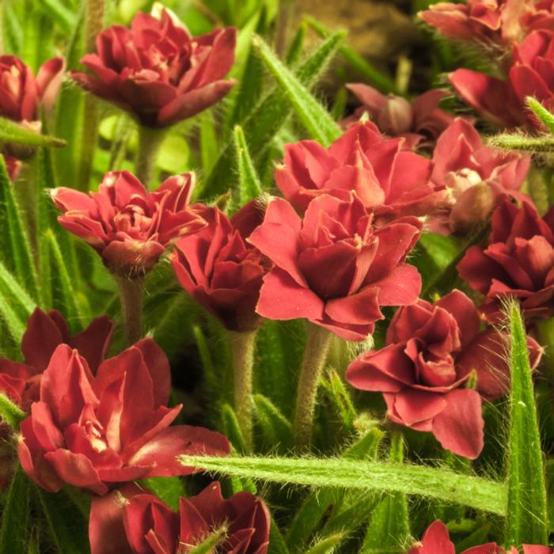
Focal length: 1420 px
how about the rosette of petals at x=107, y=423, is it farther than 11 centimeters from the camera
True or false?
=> True
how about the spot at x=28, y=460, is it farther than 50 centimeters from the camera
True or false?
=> False
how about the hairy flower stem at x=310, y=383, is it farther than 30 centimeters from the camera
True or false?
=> False
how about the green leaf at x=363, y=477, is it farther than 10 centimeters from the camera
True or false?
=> True
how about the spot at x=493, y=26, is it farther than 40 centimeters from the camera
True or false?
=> False
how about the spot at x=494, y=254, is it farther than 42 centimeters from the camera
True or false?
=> False
